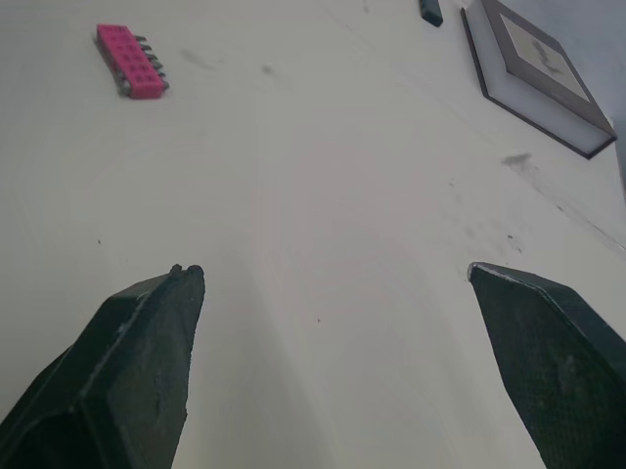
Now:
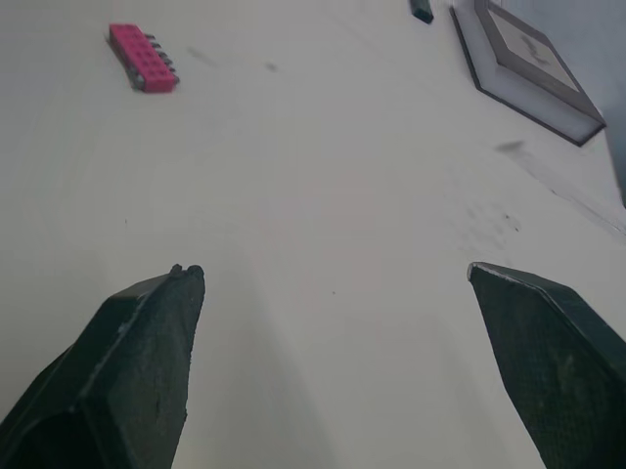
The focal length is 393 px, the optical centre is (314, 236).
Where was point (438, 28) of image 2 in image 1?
[447, 32]
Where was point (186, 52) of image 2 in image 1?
[179, 55]
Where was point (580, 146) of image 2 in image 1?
[589, 158]
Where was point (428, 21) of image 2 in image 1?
[437, 25]
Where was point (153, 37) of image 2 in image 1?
[143, 39]
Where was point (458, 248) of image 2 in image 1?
[455, 270]
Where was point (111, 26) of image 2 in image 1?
[99, 27]
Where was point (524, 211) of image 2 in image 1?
[527, 229]
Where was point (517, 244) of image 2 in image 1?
[518, 265]
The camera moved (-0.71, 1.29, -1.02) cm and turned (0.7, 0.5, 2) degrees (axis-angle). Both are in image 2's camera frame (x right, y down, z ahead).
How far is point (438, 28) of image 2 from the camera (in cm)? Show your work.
Match in image 1: (447, 32)
Lens distortion: small
Corrected for the turn = (447, 32) rotated by (-0.7, -0.5, -2) degrees = (435, 34)
Disparity in y = 34 − 28 = 6 px, too small to triangulate
Depth ≈ 53.8 cm
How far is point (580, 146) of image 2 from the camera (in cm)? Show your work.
Match in image 1: (589, 158)
Lens distortion: small
Corrected for the turn = (589, 158) rotated by (-0.7, -0.5, -2) degrees = (580, 154)
Disparity in y = 154 − 146 = 8 px, too small to triangulate
Depth ≈ 50.1 cm
